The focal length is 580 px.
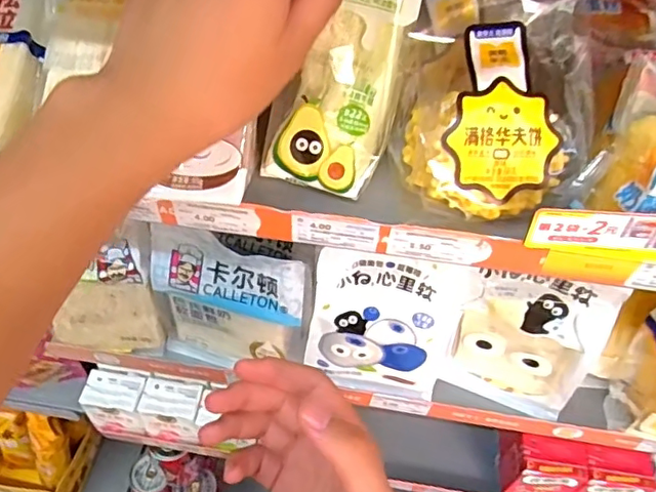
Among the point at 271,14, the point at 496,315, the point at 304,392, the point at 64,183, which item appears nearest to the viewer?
the point at 64,183

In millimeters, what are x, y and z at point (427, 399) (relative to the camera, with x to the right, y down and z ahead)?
(90, 139, 531)

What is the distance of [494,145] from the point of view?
0.341 meters

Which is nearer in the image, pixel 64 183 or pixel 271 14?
pixel 64 183

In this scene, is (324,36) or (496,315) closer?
(324,36)

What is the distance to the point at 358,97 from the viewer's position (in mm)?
348

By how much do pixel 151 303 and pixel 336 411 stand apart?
0.253 m

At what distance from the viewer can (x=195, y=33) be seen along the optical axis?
0.782 feet

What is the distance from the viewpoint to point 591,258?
1.138 feet

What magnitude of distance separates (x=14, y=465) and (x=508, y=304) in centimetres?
74.9

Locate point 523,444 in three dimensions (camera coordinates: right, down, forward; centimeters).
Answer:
(20.6, 21.0, 62.3)

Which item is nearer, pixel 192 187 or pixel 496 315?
pixel 192 187

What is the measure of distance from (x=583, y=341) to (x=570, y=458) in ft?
0.734

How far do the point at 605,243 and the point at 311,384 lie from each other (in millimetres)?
182

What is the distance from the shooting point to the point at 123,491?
33.94 inches

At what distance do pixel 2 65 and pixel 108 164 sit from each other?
18.8 centimetres

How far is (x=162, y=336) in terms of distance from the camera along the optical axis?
0.543m

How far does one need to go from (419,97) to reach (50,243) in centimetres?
25.8

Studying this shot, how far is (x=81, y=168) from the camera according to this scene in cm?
22.1

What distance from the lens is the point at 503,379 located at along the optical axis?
54.4 centimetres

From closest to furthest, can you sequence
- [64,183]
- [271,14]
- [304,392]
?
1. [64,183]
2. [271,14]
3. [304,392]

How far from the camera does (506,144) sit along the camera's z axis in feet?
1.120

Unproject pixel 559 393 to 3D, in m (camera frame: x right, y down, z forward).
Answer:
(0.200, 0.127, 0.512)
